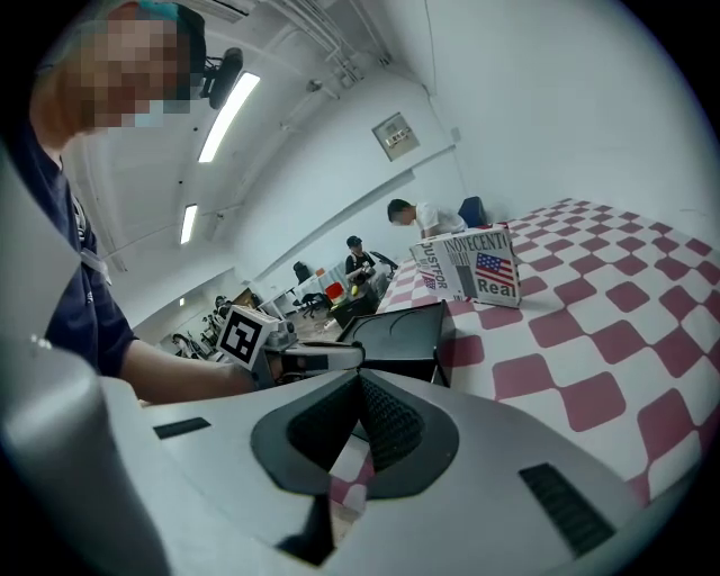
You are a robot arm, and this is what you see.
Question: Tell me which of the box at pixel x=399, y=330 and the surface at x=285, y=225 sits nearer to the lens.
Answer: box at pixel x=399, y=330

Question: The surface at x=335, y=196 or the surface at x=244, y=345: which one is farther away from the camera?
Answer: surface at x=335, y=196

Question: From the camera's point of view, is the surface at x=363, y=177 more than 400 centimetres away? Yes or no?
Answer: No.

Question: I want to know how far the surface at x=469, y=244 is from the camera. Report lengths in cm. No need to be exact. Digits only.
Answer: 29

